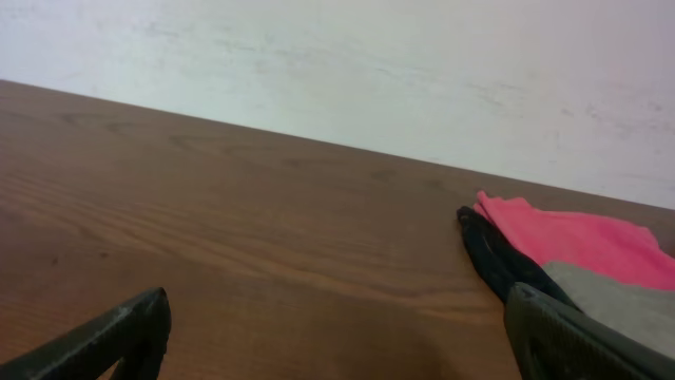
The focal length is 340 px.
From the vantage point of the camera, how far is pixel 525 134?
1.829 ft

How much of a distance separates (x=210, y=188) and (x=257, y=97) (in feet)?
0.735

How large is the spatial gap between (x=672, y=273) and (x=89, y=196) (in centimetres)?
68.7

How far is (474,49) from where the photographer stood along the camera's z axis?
20.06 inches

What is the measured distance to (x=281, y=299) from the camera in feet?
1.004

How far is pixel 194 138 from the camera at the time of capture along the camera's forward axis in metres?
0.557

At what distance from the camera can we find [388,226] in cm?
42.6

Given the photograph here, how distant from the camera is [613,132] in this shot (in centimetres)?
53.6

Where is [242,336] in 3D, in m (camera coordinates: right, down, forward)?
(-0.073, 0.116, 0.269)

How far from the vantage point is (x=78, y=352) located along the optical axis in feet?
0.211

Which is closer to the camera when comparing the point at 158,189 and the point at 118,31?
the point at 158,189

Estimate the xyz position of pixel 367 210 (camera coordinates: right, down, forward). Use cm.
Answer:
(4.3, 2.9, 44.9)

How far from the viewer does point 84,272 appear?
11.80 inches

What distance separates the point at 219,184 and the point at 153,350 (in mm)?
382

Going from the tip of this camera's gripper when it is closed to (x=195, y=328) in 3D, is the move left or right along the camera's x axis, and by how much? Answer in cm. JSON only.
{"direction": "left", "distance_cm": 10.9}

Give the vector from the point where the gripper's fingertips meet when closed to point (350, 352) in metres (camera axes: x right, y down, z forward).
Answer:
(0.013, 0.095, 0.177)

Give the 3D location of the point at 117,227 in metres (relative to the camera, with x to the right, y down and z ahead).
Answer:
(-0.227, 0.041, 0.356)

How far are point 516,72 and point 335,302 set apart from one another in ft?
1.451

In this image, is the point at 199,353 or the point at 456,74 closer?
the point at 199,353

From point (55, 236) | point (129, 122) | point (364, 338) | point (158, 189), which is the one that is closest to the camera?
point (364, 338)

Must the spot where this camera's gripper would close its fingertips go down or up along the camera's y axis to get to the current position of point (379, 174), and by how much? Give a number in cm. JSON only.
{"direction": "up", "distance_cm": 5.7}

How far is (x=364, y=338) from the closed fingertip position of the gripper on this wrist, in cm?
21.0

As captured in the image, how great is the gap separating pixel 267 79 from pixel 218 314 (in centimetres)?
41.4

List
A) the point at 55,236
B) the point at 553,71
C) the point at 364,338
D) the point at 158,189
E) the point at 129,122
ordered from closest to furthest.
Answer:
the point at 364,338 → the point at 55,236 → the point at 158,189 → the point at 553,71 → the point at 129,122

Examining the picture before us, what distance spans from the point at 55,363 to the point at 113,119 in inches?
24.83

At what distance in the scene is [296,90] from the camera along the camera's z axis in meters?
0.581

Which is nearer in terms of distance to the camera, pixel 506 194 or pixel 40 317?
pixel 40 317
